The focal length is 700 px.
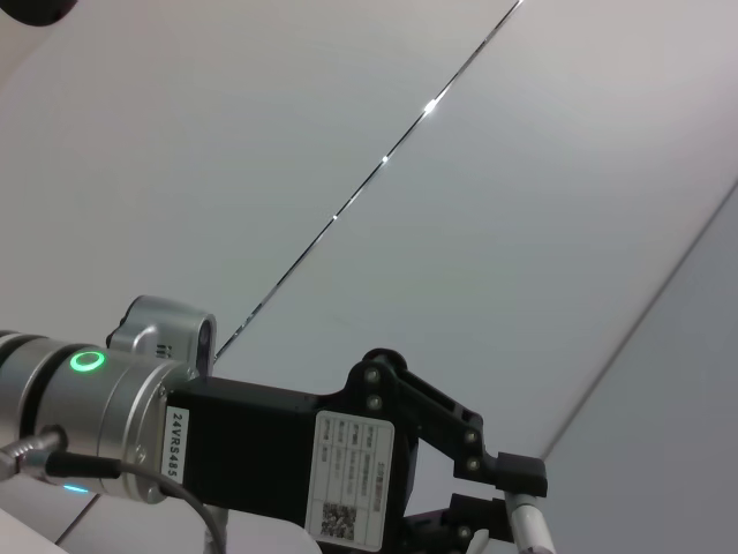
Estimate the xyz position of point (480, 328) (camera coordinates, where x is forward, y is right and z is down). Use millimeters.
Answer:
(775, 115, 55)

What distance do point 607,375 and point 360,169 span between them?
1.191 feet

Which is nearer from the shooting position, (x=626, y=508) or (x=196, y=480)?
(x=196, y=480)

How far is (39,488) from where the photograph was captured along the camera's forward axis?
642mm

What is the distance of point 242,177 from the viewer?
27.37 inches

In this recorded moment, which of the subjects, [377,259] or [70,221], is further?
[377,259]

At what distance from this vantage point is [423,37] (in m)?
0.75

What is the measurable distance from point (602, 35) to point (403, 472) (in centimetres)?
68.0

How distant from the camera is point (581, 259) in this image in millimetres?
810

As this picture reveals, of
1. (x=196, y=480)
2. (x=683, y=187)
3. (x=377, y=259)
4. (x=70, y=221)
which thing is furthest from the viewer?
(x=683, y=187)

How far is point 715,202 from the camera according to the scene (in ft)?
2.83

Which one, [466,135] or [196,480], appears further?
[466,135]

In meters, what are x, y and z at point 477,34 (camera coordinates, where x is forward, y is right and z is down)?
(0.772, 0.111, -0.269)

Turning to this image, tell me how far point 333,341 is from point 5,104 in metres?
0.37

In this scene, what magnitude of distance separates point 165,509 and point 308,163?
1.206 feet

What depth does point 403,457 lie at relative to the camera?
30.5cm

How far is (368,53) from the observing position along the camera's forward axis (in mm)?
734

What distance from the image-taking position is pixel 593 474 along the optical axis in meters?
0.71

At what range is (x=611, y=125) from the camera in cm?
82.2

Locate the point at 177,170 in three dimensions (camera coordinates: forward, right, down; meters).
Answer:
(0.674, -0.192, -0.104)

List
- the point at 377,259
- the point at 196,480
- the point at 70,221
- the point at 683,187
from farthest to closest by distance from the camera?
the point at 683,187 > the point at 377,259 > the point at 70,221 > the point at 196,480

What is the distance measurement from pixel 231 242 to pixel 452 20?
341 millimetres

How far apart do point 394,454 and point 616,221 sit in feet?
1.98
